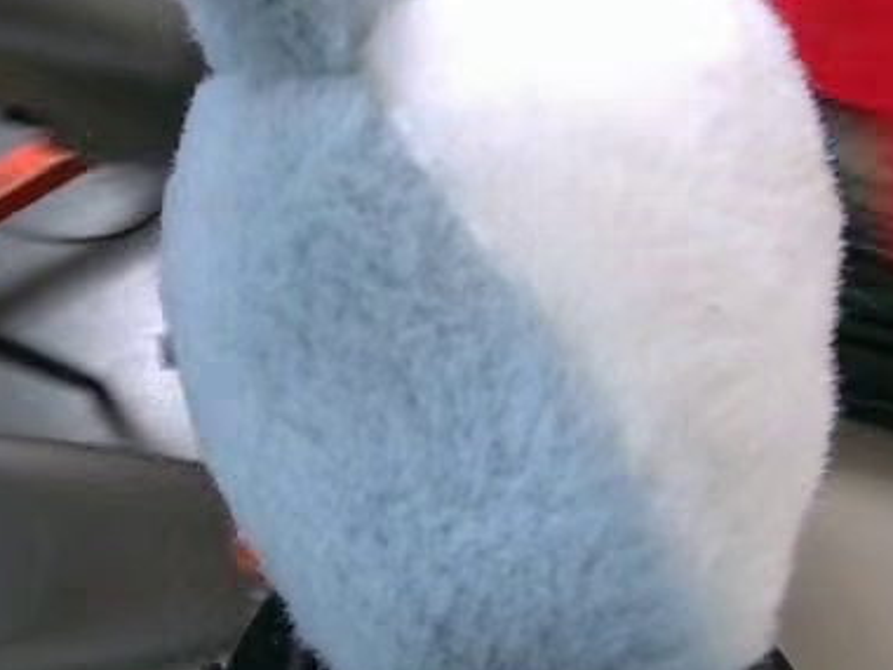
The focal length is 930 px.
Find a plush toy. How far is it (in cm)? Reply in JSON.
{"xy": [499, 212], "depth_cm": 5.5}
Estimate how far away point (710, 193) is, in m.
0.06
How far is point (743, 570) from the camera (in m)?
0.06
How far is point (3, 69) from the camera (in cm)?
31.0
